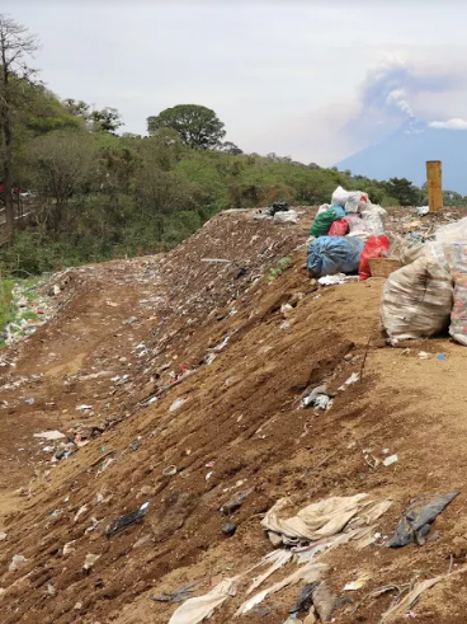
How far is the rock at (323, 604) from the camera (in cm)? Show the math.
Edges: (324, 581), (319, 620)
Actual size ≈ 13.3 cm
Size in pixels = √((324 - 319)² + (620 - 581)²) = 39 px
Focal length ≈ 610 px
Distance from the camera = focal length · actual size / size in pixels = 610 · 13.3 / 39 = 208.0 cm
